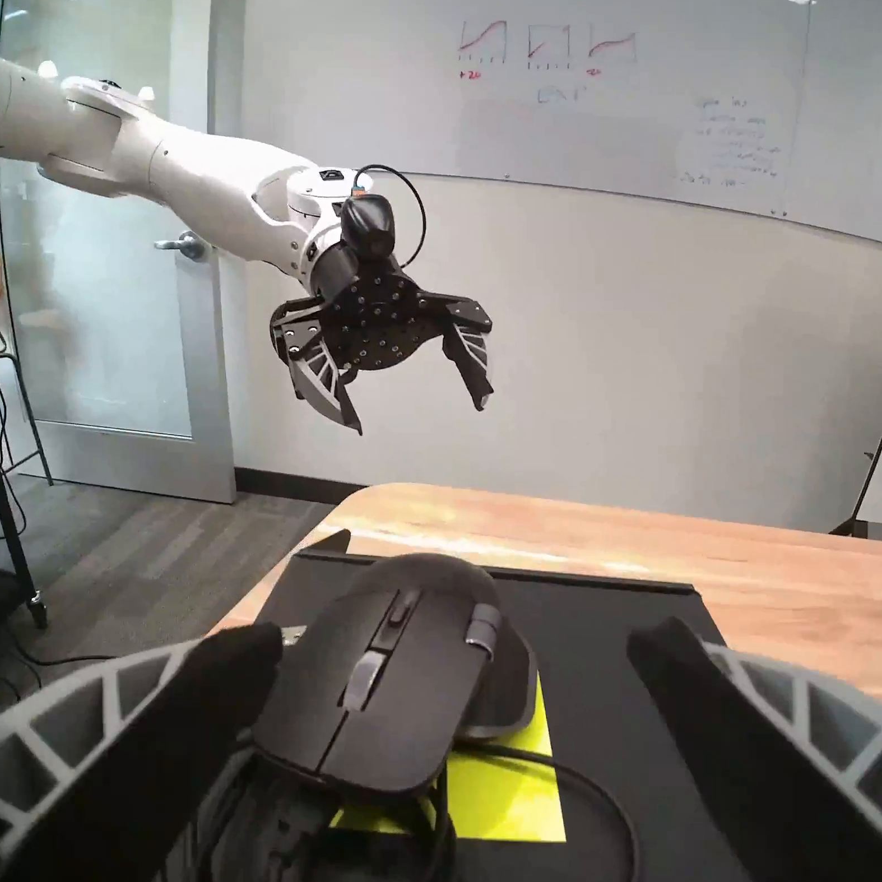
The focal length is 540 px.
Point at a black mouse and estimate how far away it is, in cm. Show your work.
Location: (413, 663)
Opposite edges: (268, 758), (501, 612)
Size in the image = √((501 - 268)² + (758 - 612)²) = 275 px
Actual size ≈ 8.0 cm
Depth = focal length · actual size / size in the image = 540 · 8.0 / 275 = 15.7 cm
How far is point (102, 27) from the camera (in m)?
1.555
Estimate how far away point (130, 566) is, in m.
1.733
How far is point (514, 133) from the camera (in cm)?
161.7
